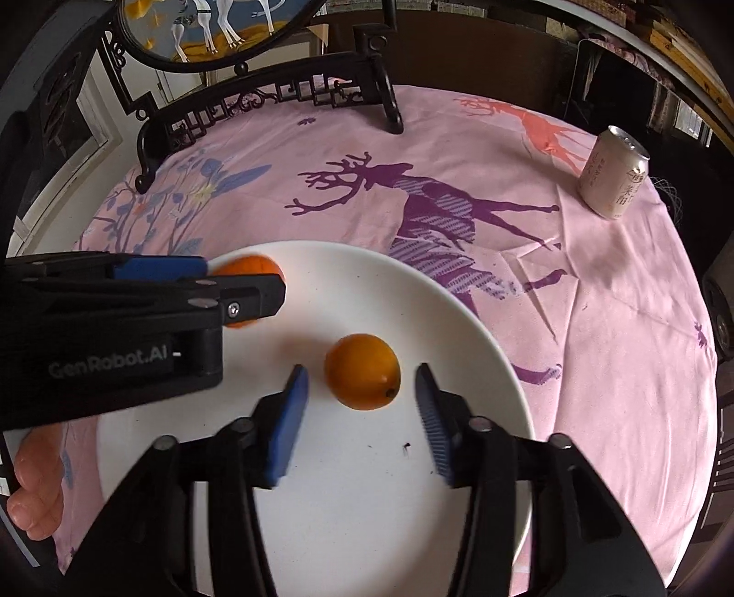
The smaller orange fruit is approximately 3 cm in width.
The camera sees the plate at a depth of 12 cm.
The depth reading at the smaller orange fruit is 11 cm.
